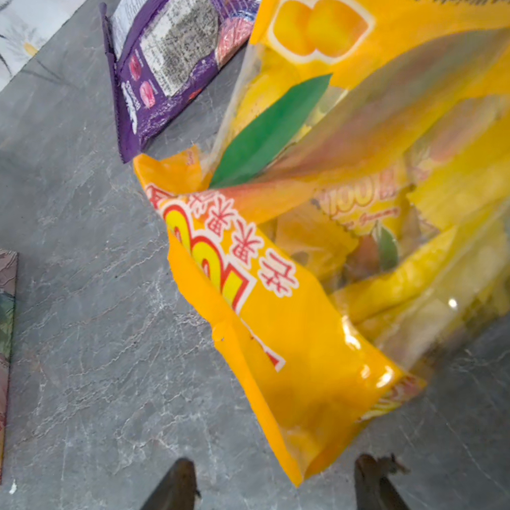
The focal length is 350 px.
The fingertips would come level with the purple snack packet at <175, 32> after a forward move of 0.214 m.
Aligning the TCP with the purple snack packet at <175, 32> requires a shift to the left.
In the gripper's frame, the purple snack packet at <175, 32> sits relative to its pointing line, up or down, at 0.122 m up.
